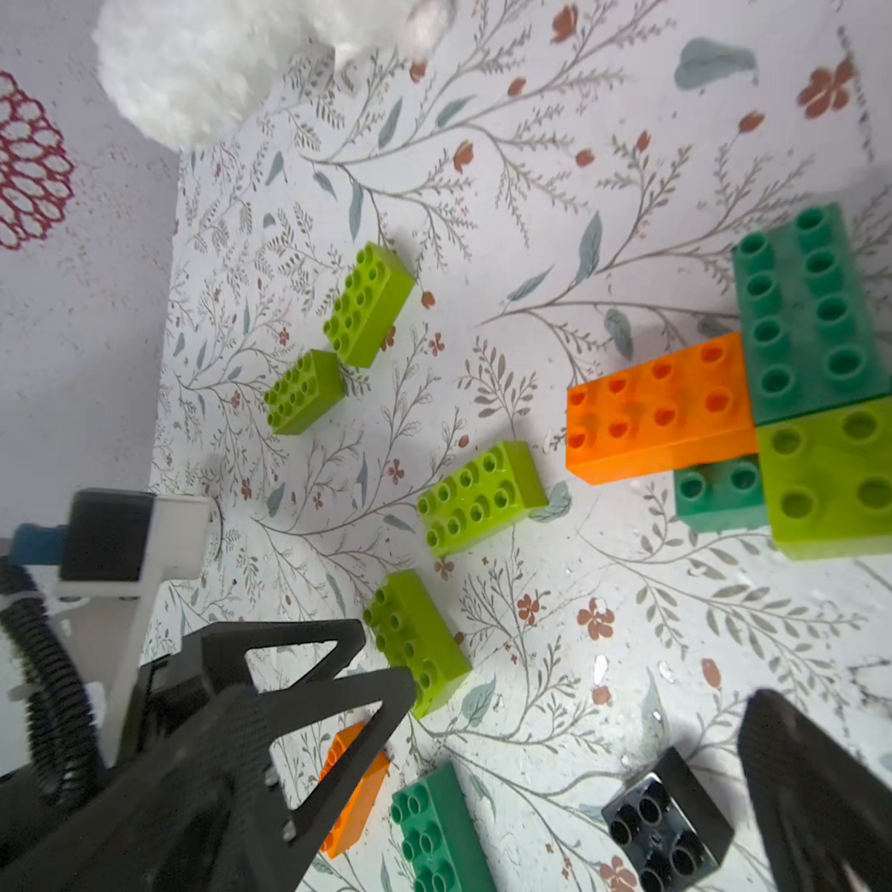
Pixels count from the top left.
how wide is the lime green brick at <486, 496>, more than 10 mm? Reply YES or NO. YES
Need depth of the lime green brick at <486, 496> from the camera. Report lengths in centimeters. 23.3
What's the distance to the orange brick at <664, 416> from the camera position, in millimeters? 161
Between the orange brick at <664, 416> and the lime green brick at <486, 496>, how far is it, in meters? 0.099
